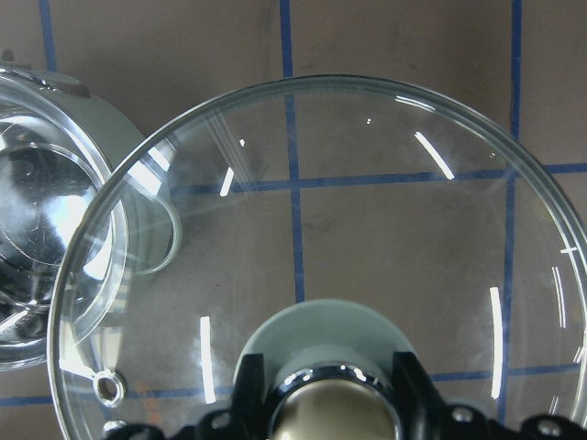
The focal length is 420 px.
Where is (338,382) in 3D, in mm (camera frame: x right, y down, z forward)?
(12, 50, 127)

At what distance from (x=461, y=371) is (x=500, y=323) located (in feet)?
0.232

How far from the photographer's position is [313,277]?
468 millimetres

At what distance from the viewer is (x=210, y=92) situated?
43.9cm

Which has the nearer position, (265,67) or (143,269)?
(143,269)

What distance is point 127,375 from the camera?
31.5 cm

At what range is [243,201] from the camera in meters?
0.415

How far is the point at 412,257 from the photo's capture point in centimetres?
46.3

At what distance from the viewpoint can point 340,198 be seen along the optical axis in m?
0.450

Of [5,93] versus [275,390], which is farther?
[5,93]

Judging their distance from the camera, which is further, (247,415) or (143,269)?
(143,269)

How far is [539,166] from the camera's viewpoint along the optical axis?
20.0 centimetres

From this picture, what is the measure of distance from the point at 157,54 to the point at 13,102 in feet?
0.501

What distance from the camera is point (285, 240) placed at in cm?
45.5

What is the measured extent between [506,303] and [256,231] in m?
0.282

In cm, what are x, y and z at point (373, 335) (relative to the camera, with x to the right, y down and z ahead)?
(2.7, 4.3, 15.3)

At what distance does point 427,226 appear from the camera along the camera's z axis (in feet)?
1.490

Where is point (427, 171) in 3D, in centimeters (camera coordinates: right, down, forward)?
(13.2, -4.7, 43.5)

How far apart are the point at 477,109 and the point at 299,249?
0.240 m

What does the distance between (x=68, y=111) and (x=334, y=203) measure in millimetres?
259

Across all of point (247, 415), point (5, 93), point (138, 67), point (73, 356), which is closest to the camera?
point (247, 415)

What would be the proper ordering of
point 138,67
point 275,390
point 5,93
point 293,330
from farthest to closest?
point 138,67 > point 5,93 > point 293,330 > point 275,390

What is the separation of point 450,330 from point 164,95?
40.0cm
